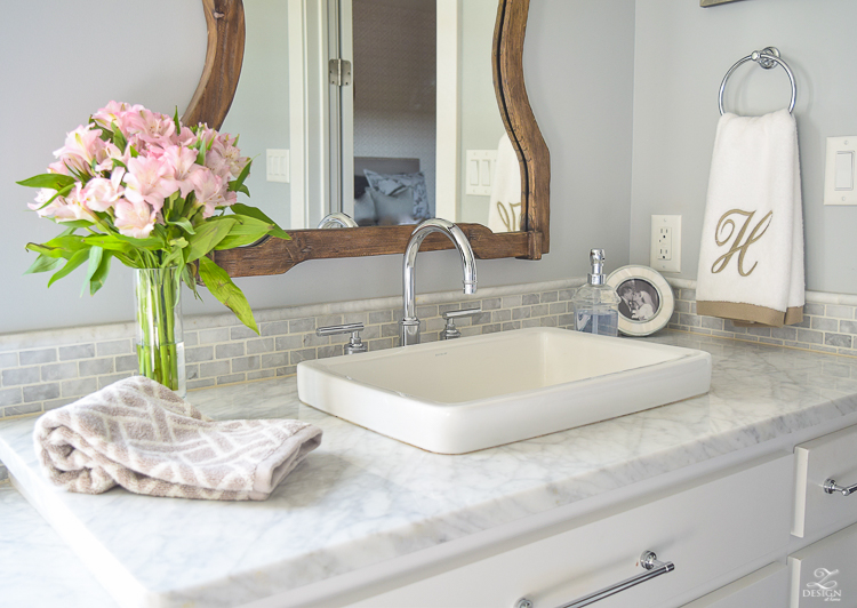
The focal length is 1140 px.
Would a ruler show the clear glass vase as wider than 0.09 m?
No.

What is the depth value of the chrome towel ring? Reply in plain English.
The chrome towel ring sits about 2.25 m away.

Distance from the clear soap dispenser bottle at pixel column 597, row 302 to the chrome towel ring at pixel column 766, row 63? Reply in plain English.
Just about 0.58 m.

